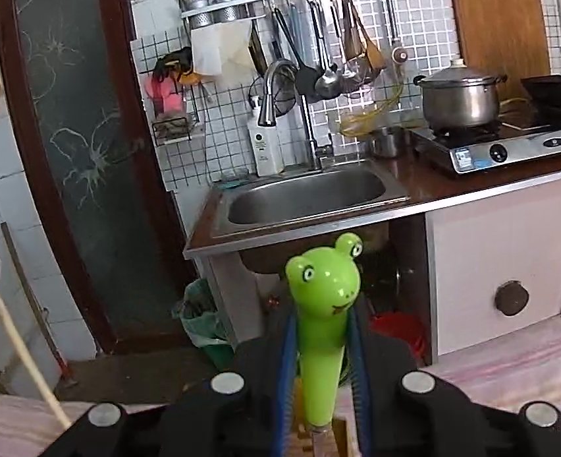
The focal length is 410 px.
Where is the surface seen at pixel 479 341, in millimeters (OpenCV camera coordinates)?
(657, 394, 1216)

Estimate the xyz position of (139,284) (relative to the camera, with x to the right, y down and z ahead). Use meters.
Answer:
(-0.631, 0.254, 1.728)

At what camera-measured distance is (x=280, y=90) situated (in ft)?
4.27

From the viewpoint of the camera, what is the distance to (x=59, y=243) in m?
1.64

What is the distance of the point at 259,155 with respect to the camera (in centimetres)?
142.2

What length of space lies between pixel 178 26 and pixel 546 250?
1.47 m

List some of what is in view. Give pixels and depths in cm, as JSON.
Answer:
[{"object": "green frog handle", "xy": [323, 328], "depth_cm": 11.3}]

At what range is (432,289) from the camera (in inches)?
42.41

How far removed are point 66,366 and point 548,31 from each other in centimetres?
272.7

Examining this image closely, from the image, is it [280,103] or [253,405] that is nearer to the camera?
[253,405]

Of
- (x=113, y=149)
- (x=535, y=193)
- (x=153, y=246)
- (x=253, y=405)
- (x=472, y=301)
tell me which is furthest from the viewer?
(x=153, y=246)

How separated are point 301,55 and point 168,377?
4.596 ft

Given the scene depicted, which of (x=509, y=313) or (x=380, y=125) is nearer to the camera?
(x=509, y=313)

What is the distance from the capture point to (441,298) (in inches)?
43.35

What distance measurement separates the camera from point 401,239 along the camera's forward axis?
3.781 ft

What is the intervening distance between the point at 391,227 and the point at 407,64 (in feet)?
1.99

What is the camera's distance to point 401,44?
1.31 m

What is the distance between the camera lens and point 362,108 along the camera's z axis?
138.9 cm
